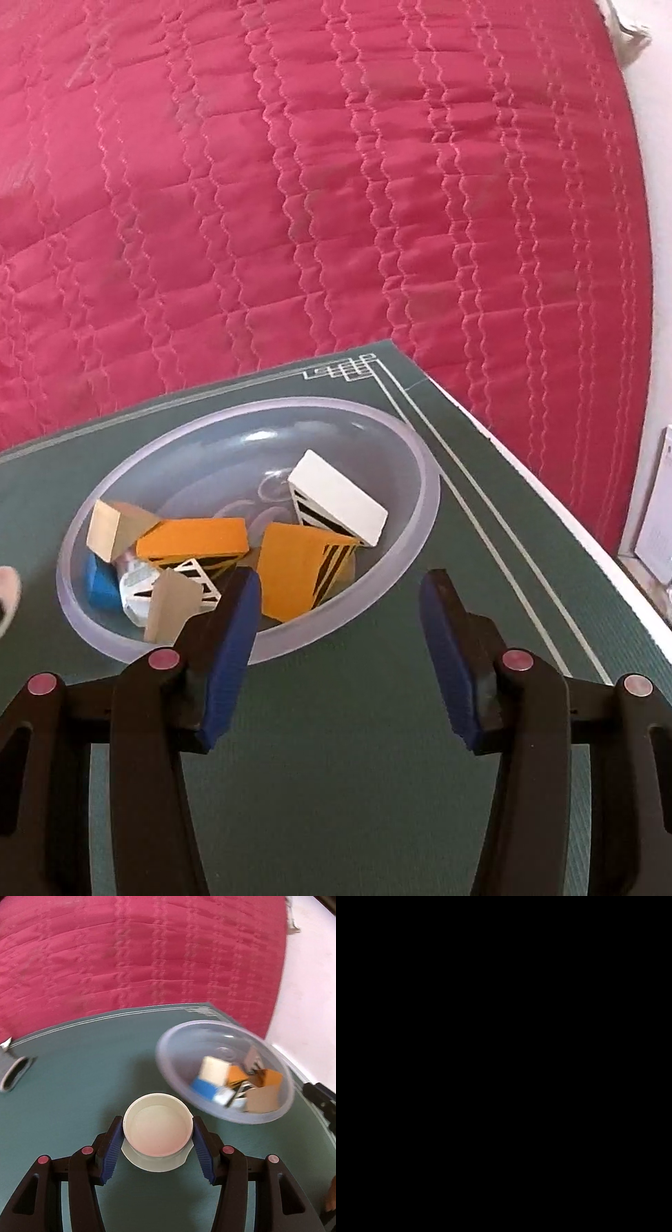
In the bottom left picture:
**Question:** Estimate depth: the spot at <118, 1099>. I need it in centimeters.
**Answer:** roughly 19.1 centimeters

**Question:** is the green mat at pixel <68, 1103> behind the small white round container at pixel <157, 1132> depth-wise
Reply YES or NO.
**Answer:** YES

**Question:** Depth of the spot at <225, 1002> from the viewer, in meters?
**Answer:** roughly 0.543 meters

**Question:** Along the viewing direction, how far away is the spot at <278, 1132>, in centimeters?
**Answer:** roughly 16.4 centimeters

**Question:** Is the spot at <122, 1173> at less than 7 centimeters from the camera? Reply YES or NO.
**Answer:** NO

